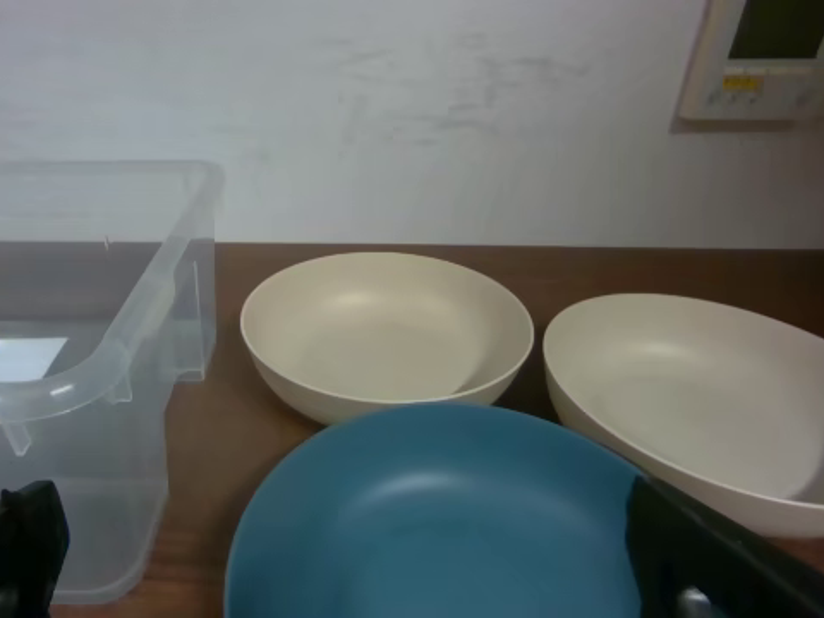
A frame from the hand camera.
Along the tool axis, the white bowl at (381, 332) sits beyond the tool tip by 33.8 cm.
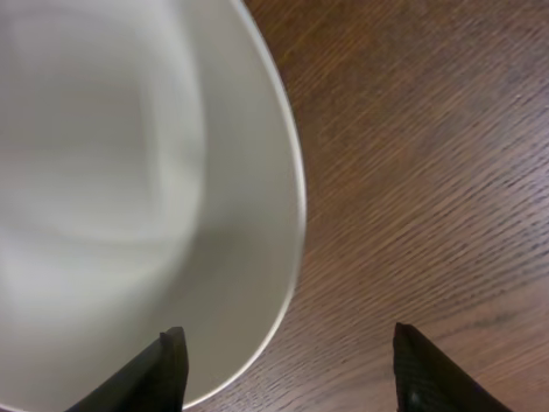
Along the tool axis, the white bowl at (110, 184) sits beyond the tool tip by 8.5 cm.
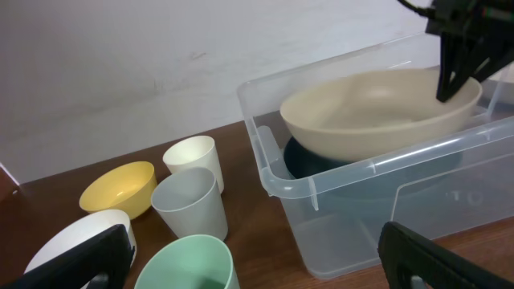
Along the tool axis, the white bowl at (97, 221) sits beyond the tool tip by 20.2 cm.
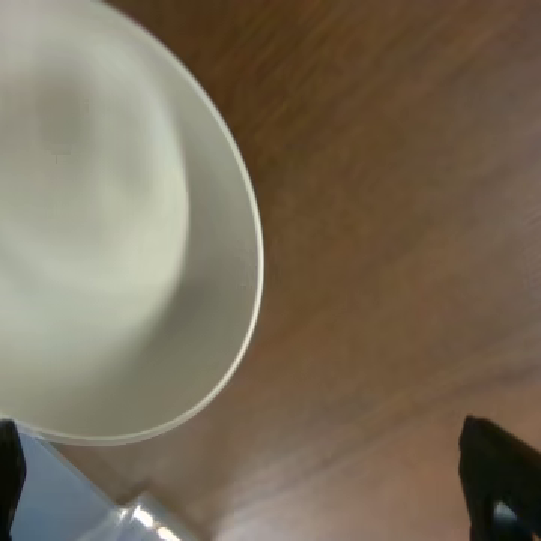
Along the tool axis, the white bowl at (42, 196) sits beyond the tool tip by 17.2 cm.
